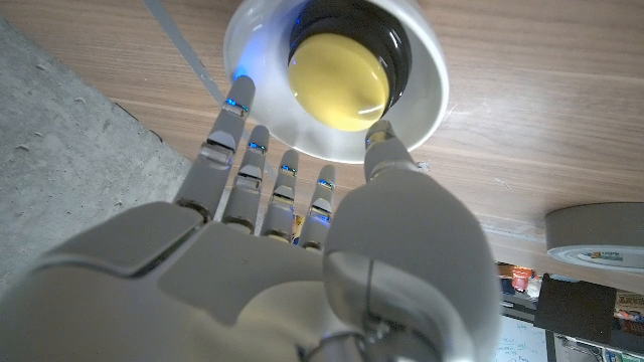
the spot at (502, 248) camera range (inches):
21.3
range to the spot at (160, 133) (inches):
17.0
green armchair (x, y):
no green armchair in view
